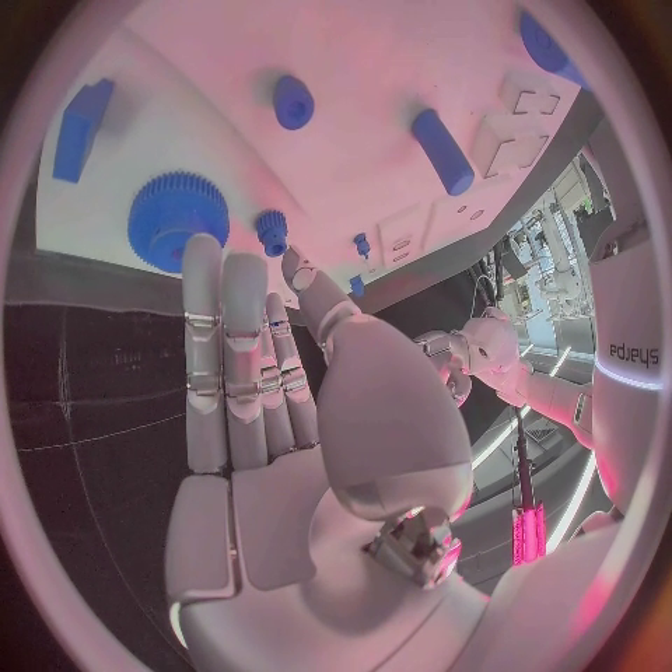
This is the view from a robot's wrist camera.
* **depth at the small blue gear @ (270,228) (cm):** 11.6
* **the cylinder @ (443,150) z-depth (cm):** 6.4
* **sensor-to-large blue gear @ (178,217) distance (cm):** 7.0
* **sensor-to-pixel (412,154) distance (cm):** 9.2
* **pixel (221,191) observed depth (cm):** 8.6
